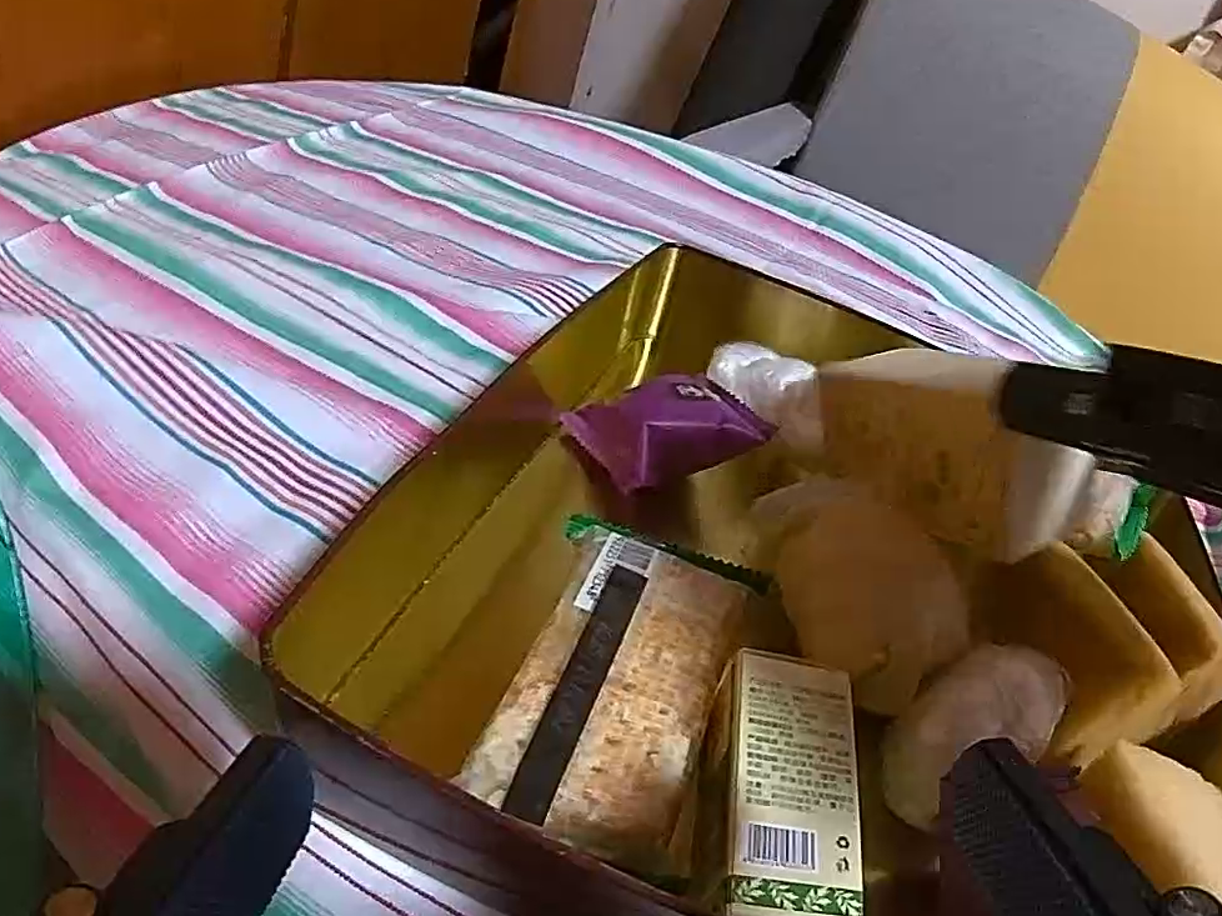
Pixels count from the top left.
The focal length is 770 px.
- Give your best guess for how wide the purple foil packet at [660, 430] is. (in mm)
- 37 millimeters
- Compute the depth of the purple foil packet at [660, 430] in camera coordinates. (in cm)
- 25.7 centimeters
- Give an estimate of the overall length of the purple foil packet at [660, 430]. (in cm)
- 5.8 centimeters
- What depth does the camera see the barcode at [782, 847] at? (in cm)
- 14.4 centimeters
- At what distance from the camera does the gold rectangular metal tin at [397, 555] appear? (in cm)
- 19.2 centimeters
